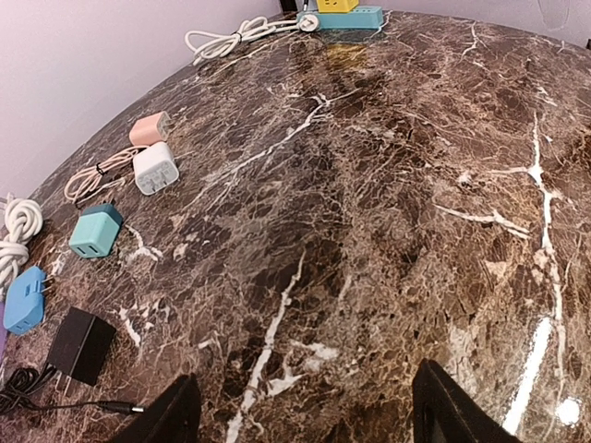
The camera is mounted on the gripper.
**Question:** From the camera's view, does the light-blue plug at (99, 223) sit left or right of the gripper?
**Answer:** left

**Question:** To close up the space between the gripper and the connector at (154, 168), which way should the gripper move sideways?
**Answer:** left

